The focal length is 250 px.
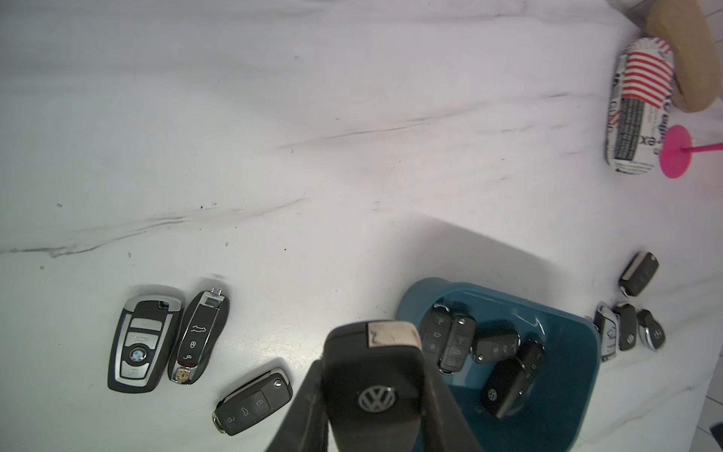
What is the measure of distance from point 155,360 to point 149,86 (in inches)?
8.17

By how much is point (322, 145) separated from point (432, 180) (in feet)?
0.404

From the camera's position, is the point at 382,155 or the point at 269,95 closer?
the point at 269,95

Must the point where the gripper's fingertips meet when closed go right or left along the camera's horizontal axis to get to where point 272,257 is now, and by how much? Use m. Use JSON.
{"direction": "left", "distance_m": 0.093}

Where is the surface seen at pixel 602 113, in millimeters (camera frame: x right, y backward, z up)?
(310, -337, 141)

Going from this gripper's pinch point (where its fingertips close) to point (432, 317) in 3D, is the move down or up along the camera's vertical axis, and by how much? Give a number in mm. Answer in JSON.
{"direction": "down", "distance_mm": 41}

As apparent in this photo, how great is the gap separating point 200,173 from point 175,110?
0.165ft

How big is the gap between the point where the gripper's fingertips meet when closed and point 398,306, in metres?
0.190

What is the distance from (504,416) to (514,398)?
0.92 inches

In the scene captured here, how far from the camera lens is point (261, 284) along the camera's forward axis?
0.240 meters

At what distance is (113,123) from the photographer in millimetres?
199

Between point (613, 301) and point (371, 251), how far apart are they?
39.0cm

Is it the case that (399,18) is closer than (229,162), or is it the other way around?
(229,162)

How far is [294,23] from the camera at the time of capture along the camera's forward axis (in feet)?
0.746

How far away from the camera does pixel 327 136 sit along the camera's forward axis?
24.5cm

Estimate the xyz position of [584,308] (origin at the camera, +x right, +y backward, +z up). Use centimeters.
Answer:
(30.8, -36.4, -11.1)

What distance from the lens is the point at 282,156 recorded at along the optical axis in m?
0.235

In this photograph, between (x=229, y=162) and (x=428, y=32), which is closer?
(x=229, y=162)

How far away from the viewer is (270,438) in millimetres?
256

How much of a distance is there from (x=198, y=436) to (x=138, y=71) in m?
0.303

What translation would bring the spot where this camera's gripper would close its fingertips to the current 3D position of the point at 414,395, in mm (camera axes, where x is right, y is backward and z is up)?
(14, 14, -1)

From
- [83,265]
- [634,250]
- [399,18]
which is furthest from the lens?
[634,250]

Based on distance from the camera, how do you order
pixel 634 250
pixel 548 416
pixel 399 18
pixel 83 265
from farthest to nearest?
pixel 634 250
pixel 548 416
pixel 399 18
pixel 83 265

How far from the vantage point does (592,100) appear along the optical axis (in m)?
0.331

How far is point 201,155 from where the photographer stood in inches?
8.56

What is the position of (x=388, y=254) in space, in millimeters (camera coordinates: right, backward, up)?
(21, -273, -28)

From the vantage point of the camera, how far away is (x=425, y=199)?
27.9 centimetres
